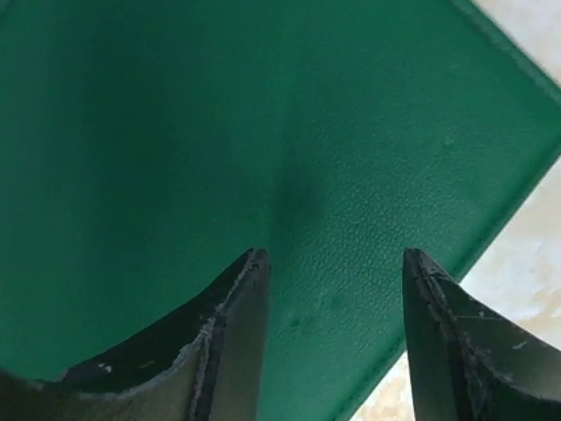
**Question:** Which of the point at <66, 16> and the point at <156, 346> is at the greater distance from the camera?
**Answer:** The point at <66, 16>

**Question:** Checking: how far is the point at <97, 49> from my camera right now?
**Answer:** Approximately 177 millimetres

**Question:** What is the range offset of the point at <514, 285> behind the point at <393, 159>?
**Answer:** Approximately 111 millimetres

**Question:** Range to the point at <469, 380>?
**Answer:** Approximately 76 millimetres

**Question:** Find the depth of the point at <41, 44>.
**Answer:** Approximately 178 millimetres

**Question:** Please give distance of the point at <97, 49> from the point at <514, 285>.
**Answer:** Approximately 235 millimetres

